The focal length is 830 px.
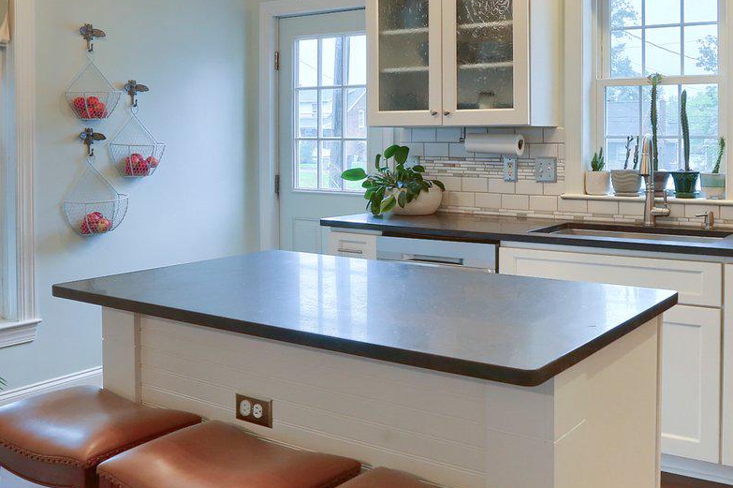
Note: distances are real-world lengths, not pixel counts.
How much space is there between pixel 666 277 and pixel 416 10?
1842mm

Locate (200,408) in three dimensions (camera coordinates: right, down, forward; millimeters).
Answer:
(-400, 400, 2208)

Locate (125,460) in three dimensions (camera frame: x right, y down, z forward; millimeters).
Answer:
(-476, 429, 1834)

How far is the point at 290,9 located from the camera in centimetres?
489

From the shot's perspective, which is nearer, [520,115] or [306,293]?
[306,293]

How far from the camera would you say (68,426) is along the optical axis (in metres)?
2.04

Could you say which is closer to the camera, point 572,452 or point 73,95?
point 572,452

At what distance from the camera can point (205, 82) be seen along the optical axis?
16.0 ft

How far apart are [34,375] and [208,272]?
2167 millimetres

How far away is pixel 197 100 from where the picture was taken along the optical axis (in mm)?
4846

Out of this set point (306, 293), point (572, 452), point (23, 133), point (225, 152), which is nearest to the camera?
point (572, 452)

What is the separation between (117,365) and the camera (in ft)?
7.75

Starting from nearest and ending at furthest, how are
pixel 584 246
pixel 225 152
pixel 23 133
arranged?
pixel 584 246
pixel 23 133
pixel 225 152

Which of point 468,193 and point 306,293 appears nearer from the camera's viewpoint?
point 306,293

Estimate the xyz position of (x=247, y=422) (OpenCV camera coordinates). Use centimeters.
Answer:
(-27, 42, 209)

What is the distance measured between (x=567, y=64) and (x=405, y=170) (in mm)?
957

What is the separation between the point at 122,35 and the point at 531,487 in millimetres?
3599

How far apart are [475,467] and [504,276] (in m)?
0.72

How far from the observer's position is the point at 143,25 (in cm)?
452

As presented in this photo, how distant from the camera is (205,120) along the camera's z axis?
16.1 feet

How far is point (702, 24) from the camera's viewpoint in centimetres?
350

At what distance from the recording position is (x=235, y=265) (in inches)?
102

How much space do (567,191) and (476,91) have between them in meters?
0.66
